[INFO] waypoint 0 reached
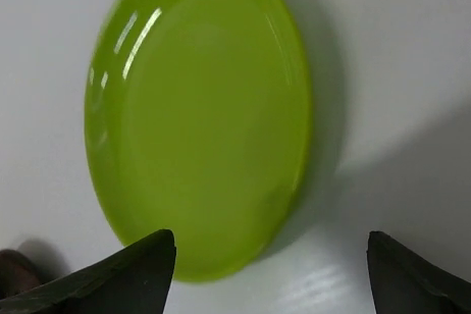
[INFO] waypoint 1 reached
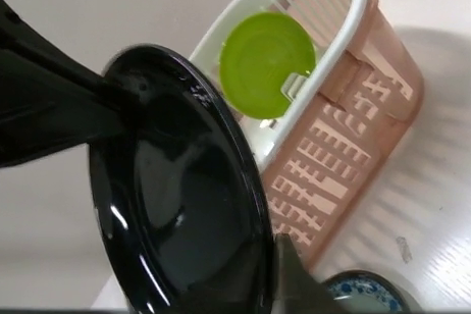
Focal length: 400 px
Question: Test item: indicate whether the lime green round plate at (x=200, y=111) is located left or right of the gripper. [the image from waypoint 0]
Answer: Compared with the jaws, the lime green round plate at (x=200, y=111) is off to the left.

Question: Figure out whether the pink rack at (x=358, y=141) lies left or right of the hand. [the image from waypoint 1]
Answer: Relative to the gripper, the pink rack at (x=358, y=141) is on the right.

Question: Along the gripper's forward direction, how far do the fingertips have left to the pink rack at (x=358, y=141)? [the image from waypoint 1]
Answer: Along where the gripper points, the separation between its tips and the pink rack at (x=358, y=141) is 9.0 inches.

